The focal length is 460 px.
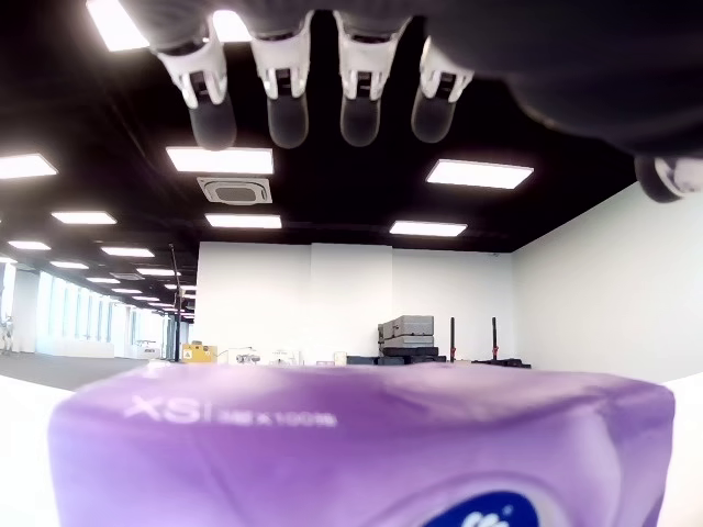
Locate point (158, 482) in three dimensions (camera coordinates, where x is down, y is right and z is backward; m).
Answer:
(0.028, -0.024, -0.049)

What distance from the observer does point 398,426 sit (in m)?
0.063

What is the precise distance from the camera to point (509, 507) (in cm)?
6.0

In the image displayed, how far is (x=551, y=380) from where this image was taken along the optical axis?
9.0 cm

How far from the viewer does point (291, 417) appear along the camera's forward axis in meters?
0.061

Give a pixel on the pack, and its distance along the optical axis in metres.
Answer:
(363,450), 0.059 metres

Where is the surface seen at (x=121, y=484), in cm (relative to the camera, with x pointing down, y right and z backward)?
(2.8, -2.9, -4.7)

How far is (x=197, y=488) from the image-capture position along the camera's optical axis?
0.050 m

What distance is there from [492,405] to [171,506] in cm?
5.4

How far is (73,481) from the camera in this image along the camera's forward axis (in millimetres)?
45

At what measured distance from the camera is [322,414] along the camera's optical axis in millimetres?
63

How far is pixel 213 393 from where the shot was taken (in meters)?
0.065
